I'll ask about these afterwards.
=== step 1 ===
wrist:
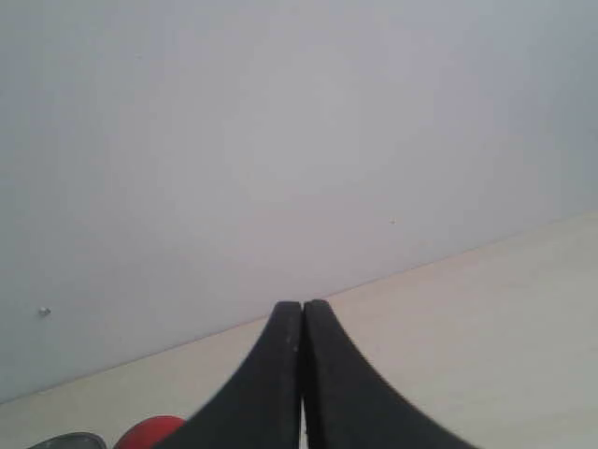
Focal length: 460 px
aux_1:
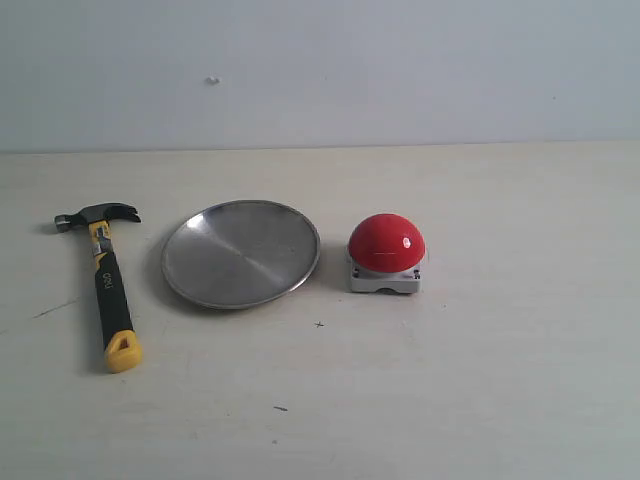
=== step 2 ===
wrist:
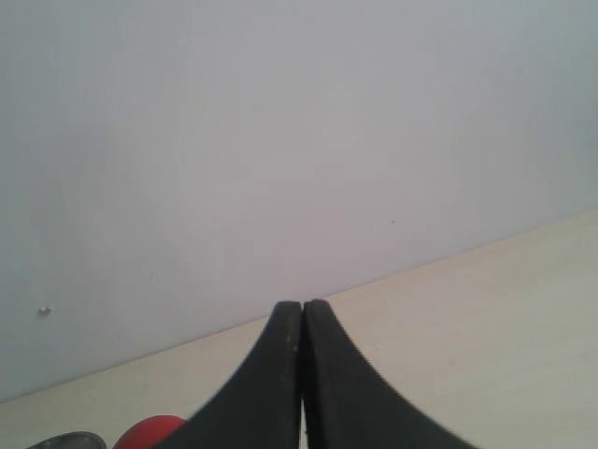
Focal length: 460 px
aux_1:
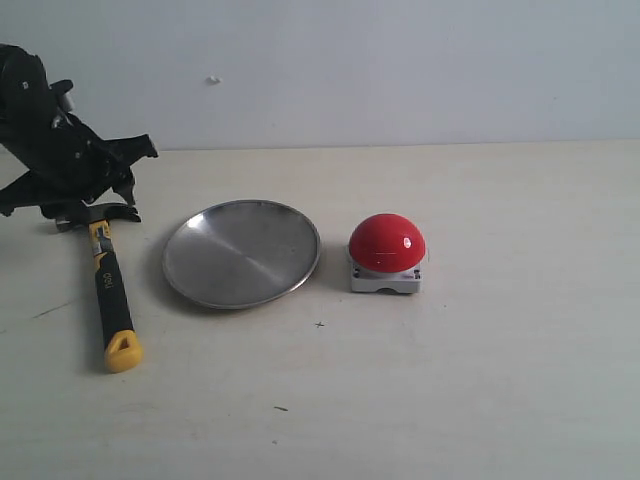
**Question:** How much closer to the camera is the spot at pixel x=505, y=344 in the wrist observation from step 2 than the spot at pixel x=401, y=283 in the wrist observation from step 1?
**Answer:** 7.5 in

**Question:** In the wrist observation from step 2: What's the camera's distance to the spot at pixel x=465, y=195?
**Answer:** 25.7 in

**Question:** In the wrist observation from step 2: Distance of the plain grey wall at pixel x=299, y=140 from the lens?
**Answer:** 24.3 in

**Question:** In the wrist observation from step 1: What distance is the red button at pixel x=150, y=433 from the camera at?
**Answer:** 16.1 in

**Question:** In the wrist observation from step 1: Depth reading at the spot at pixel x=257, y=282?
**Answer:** 26.8 in

